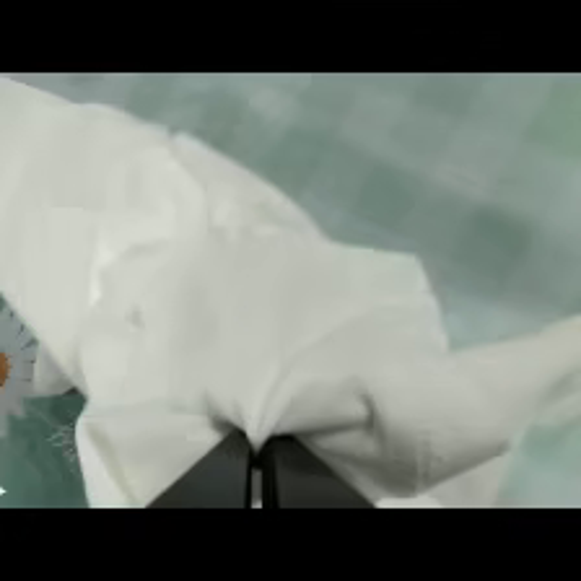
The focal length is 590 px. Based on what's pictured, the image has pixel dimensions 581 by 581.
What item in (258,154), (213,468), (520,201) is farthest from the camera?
(258,154)

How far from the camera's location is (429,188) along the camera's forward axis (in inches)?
15.17

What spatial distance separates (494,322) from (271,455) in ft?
0.792

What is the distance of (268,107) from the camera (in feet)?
1.466

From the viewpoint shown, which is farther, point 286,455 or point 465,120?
point 465,120

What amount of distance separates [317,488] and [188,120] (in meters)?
0.402

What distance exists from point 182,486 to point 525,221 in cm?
29.9

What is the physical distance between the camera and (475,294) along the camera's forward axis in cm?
36.8

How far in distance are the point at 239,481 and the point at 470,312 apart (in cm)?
26.4

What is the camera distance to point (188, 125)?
1.577 ft

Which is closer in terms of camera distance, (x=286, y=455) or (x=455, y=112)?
(x=286, y=455)

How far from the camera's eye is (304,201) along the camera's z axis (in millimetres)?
425

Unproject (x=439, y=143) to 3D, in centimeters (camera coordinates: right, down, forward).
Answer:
(12.1, -11.6, 38.4)

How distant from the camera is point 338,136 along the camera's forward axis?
0.418m

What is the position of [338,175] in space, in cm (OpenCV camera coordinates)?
(6.0, -10.4, 41.6)

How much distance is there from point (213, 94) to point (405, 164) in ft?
0.561

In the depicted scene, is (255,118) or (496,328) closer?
(496,328)

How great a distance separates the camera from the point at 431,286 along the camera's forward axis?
37.9 centimetres

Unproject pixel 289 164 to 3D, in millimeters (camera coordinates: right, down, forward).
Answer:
(27, -116, 434)

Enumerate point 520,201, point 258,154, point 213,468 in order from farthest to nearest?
1. point 258,154
2. point 520,201
3. point 213,468

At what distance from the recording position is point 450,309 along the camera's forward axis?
37.3cm

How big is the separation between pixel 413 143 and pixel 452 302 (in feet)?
0.356

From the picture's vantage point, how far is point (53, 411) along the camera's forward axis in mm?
503
